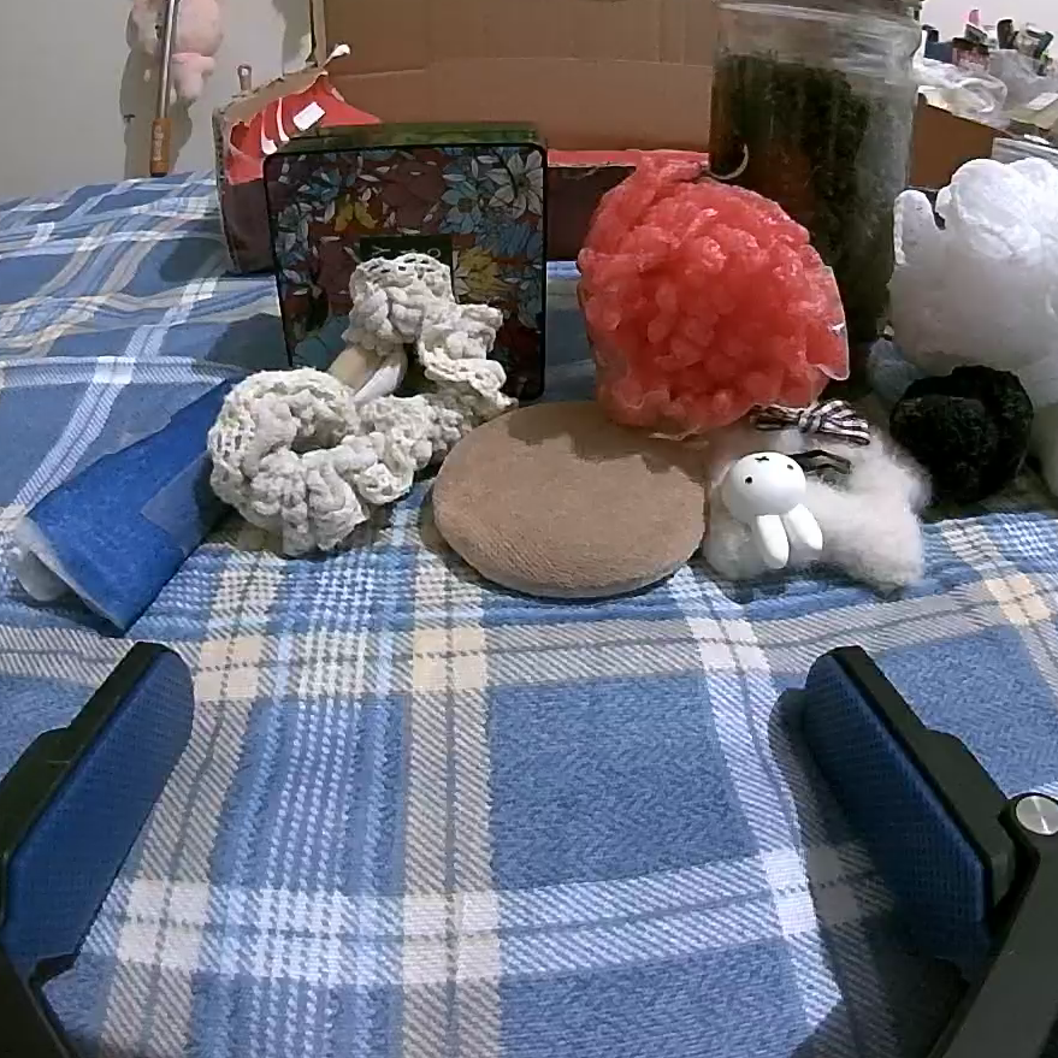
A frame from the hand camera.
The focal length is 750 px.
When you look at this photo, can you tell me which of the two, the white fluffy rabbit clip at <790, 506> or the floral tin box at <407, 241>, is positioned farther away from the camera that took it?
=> The floral tin box.
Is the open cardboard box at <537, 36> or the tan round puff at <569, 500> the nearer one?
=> The tan round puff.
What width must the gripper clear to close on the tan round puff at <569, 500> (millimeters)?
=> 52 mm.
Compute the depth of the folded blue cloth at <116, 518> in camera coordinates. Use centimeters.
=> 12.4 cm.
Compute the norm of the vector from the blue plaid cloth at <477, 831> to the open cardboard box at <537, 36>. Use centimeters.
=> 49.1 cm.
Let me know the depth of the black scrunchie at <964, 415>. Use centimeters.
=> 13.6 cm.
